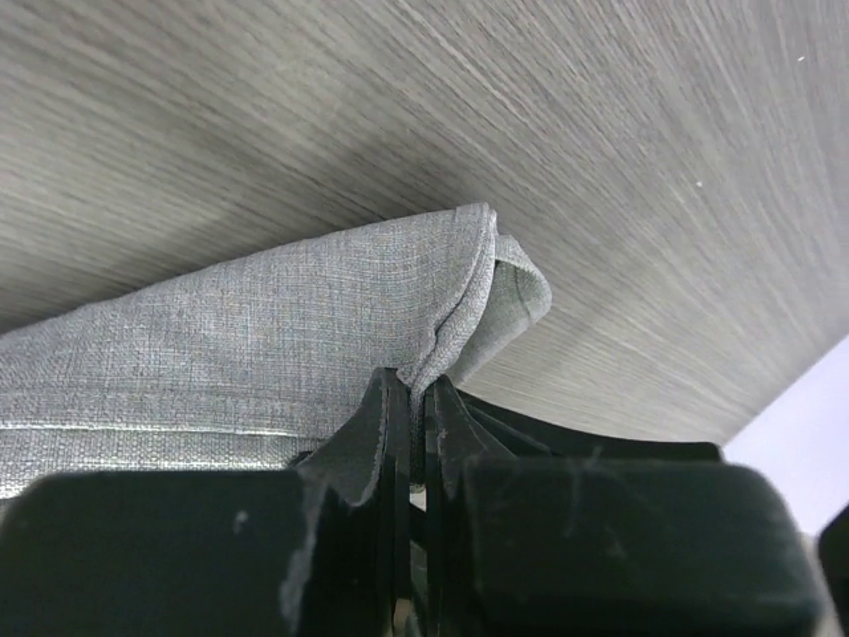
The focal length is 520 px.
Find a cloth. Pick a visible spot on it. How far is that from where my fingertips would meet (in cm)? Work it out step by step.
Where the fingertips would meet: pixel (414, 385), depth ≈ 14.9 cm
Cloth: pixel (228, 365), depth ≈ 15.1 cm
Forward = object depth − fingertip depth = 15.1 − 14.9 = 0.2 cm
Right of the fingertips ≈ -5.4 cm
Down from the fingertips ≈ -0.5 cm
Total distance = √(forward² + right² + down²) = √(0.2² + (-5.4)² + (-0.5)²) = 5.4 cm
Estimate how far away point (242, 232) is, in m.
0.160
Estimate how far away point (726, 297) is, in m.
0.342
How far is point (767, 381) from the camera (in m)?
0.493
